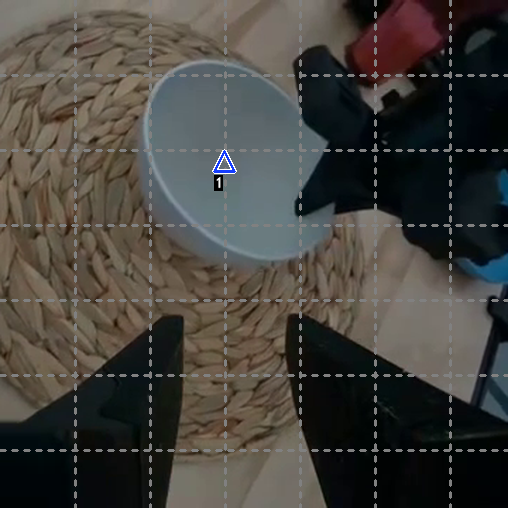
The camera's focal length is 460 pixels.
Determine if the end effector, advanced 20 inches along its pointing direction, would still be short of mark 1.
No.
